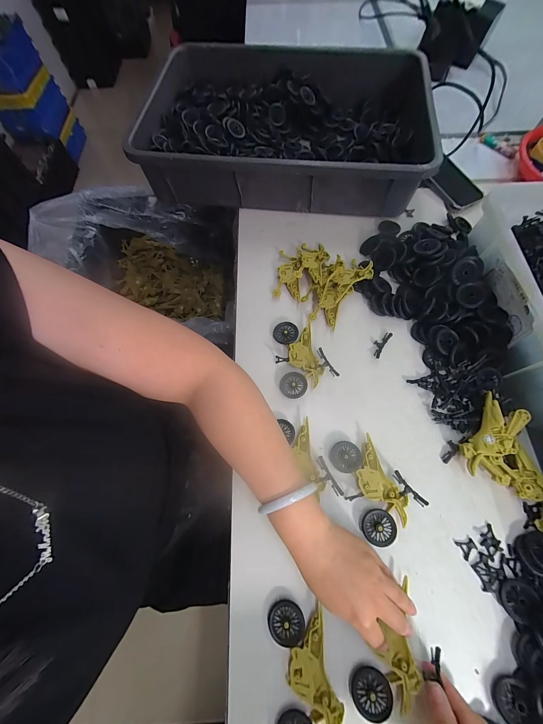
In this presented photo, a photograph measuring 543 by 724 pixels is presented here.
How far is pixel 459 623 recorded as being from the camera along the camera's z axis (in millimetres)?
280

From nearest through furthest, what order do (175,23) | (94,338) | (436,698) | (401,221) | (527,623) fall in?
(94,338) → (436,698) → (527,623) → (401,221) → (175,23)

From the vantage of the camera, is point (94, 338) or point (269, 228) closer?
point (94, 338)

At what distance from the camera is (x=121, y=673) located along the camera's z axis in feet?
2.890

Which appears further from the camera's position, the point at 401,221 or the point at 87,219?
the point at 87,219

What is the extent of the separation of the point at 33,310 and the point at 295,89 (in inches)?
26.04

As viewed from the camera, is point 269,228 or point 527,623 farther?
point 269,228

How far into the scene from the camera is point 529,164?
0.487 metres

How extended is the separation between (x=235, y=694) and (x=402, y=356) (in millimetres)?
437

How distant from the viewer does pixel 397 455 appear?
344 mm

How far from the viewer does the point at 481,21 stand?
0.558 metres

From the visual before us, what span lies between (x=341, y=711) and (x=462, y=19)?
115.7 cm

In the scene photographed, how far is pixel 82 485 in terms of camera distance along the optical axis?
0.277 metres

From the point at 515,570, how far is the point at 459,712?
0.148m

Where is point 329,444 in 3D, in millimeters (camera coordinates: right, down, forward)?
(78, 111, 347)

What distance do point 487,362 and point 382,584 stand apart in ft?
1.018

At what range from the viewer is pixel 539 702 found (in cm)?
24.1

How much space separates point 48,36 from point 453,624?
315.2 centimetres

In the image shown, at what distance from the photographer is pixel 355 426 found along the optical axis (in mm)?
355

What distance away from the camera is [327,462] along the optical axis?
338 mm

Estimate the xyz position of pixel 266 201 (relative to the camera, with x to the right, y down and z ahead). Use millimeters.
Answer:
(-9, -295, 476)

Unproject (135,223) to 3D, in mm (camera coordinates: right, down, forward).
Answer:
(-358, -362, 679)

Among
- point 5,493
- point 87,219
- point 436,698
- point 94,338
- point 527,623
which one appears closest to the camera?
point 5,493
